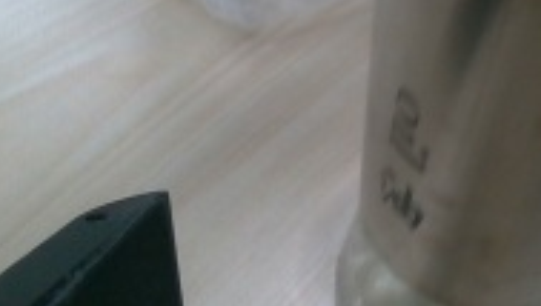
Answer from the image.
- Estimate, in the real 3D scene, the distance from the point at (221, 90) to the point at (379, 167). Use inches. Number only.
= 4.8
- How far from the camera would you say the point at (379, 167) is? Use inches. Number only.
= 4.3
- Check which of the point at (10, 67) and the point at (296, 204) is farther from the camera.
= point at (10, 67)
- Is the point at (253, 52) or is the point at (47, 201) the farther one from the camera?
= point at (253, 52)
